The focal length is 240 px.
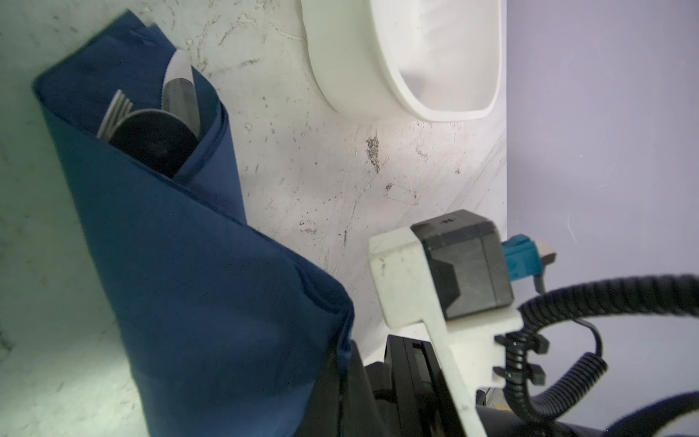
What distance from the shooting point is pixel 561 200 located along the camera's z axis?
43.6cm

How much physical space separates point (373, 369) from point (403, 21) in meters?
0.260

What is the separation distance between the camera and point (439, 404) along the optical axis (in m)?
0.115

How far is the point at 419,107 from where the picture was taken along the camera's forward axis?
12.7 centimetres

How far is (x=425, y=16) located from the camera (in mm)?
229

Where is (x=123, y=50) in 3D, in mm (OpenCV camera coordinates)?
(-89, -63, 100)

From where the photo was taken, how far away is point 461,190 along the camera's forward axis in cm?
31.7

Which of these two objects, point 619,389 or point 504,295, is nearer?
point 504,295

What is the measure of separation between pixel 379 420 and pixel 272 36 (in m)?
0.173

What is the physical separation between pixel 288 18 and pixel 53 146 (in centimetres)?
12.8

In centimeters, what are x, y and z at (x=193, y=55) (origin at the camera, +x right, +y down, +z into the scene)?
(-7.1, -7.1, 11.7)

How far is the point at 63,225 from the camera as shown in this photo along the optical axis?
0.299 feet

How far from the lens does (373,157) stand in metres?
0.204

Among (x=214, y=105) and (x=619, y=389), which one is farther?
(x=619, y=389)

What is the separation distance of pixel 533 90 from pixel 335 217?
0.476m

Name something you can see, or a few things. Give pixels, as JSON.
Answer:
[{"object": "paper napkin", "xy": [197, 272]}]

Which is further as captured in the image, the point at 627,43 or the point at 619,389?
the point at 619,389

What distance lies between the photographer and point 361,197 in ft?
0.641
